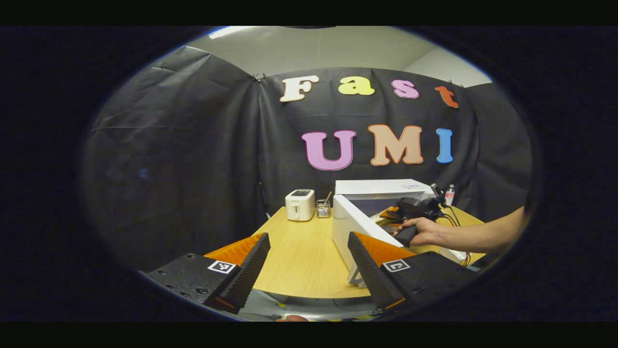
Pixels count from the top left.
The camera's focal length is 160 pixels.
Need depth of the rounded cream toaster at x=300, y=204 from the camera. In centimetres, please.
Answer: Depth: 74.0 centimetres.
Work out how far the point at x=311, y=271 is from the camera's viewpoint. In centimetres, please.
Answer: Roughly 40.1 centimetres from the viewpoint.
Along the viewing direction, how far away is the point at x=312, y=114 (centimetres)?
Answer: Roughly 85.1 centimetres from the viewpoint.
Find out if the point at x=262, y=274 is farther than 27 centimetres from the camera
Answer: Yep
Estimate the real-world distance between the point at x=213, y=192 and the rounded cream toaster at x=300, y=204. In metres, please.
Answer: They're about 0.455 metres apart.
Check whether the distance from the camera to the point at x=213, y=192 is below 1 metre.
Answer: Yep
